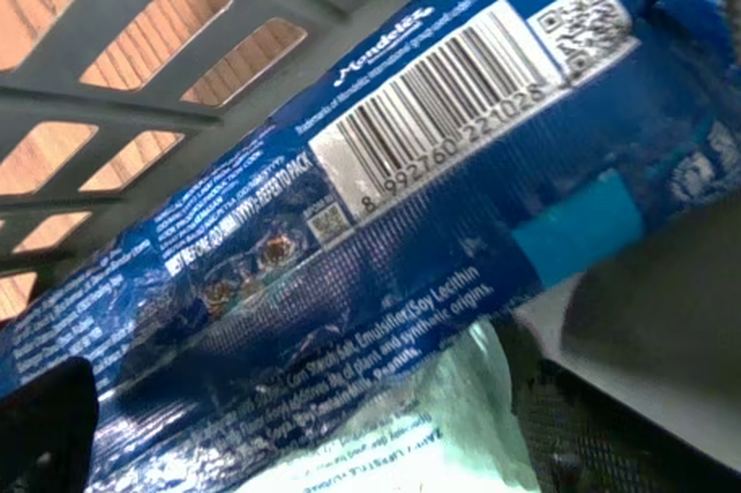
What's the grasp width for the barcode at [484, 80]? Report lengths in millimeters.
16mm

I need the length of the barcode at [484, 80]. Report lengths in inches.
1.4in

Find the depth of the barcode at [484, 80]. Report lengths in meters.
0.077m

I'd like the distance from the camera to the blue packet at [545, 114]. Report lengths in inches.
2.9in

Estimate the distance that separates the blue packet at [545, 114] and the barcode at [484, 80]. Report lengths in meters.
0.010m

